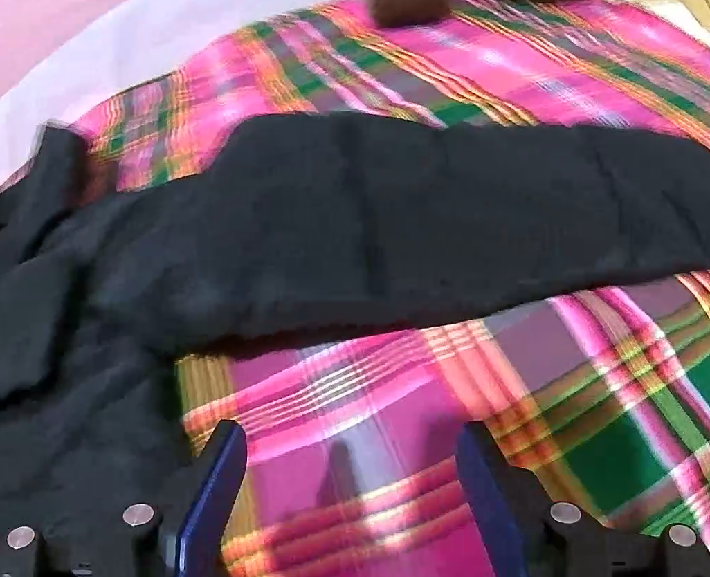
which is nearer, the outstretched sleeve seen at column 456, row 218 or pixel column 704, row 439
pixel column 704, row 439
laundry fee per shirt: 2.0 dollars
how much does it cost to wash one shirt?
2.0 dollars
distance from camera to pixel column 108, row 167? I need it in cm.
45.9cm
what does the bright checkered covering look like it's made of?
woven cloth
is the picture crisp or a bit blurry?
it's a bit soft and blurry, especially toward the top.
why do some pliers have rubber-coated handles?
the rubber gives a comfier grip that's less likely to slip.
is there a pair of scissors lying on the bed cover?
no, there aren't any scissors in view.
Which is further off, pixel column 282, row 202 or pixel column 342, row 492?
pixel column 282, row 202
